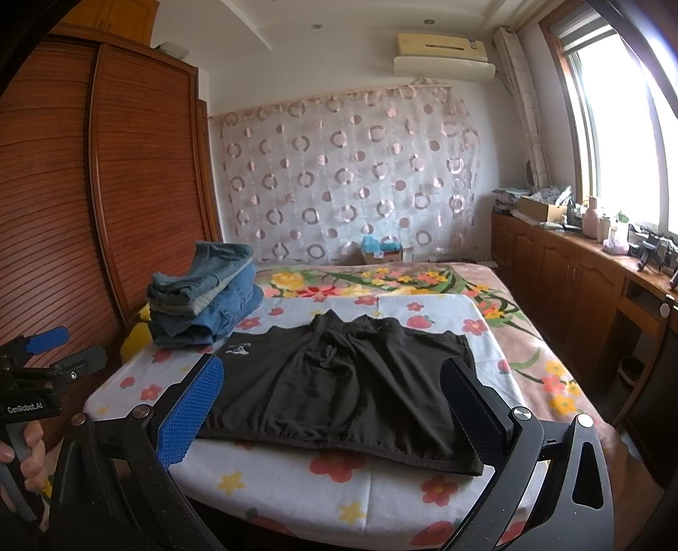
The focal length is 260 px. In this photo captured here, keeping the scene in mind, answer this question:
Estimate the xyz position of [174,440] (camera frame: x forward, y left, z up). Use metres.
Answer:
(0.063, 0.052, -0.053)

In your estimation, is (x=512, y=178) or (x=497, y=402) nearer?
(x=497, y=402)

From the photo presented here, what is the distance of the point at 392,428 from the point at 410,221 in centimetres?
203.3

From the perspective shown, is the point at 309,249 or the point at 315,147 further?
the point at 309,249

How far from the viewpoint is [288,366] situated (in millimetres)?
370

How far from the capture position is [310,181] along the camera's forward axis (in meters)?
2.08

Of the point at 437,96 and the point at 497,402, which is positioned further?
the point at 437,96

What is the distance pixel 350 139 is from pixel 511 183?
1466 millimetres

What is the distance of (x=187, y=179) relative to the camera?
114.6 cm

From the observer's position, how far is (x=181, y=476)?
19.2 cm

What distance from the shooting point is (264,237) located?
7.594 ft

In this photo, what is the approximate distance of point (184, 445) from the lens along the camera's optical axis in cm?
6.8

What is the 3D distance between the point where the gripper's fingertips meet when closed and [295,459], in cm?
18.6

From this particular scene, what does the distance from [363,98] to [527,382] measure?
2.17m

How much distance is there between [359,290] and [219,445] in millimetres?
1111

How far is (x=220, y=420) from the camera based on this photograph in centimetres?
27.1

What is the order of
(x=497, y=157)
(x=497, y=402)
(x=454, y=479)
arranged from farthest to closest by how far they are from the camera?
(x=497, y=157) → (x=454, y=479) → (x=497, y=402)

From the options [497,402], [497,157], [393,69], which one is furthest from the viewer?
[497,157]

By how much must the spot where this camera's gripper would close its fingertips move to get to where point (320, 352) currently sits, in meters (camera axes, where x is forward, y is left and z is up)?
(0.265, 0.018, -0.073)

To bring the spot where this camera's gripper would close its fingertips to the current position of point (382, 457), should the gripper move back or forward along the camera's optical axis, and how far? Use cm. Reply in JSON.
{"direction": "forward", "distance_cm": 7.9}

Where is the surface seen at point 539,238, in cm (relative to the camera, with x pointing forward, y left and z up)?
(125.0, -131.3, 27.0)

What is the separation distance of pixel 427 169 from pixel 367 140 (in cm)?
53.5

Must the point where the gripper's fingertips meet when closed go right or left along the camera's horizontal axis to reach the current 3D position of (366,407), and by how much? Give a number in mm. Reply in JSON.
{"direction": "right", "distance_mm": 39}

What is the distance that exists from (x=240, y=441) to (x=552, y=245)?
168.9cm

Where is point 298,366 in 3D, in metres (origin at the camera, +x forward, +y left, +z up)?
(0.374, 0.050, -0.128)

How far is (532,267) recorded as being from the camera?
53.59 inches

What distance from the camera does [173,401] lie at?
71 millimetres
